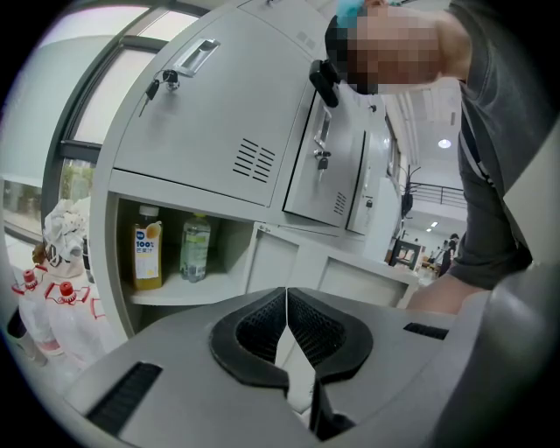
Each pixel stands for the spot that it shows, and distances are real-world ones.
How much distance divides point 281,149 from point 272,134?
3.3 centimetres

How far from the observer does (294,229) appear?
302 millimetres

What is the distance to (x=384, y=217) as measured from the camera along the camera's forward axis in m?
0.66

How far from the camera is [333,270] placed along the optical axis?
0.17m

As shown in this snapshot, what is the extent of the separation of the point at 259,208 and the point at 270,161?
0.296ft

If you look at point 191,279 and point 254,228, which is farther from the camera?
point 191,279

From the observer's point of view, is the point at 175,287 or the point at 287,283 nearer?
the point at 287,283

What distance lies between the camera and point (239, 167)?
7.91 inches

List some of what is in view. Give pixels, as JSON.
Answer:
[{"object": "water bottle", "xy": [194, 248]}, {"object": "juice bottle", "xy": [146, 256]}]

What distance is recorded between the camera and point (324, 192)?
322 millimetres

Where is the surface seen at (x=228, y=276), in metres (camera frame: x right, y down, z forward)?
(-0.170, 0.169, 0.378)

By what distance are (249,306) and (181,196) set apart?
0.18 metres

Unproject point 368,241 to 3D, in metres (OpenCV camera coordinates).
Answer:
(0.453, 0.103, 0.633)

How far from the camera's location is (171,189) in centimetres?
14.9

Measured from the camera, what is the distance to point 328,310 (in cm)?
6.8

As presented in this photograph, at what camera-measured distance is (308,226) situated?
328 mm

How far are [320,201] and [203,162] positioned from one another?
261 millimetres

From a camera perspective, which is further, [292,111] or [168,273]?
[168,273]
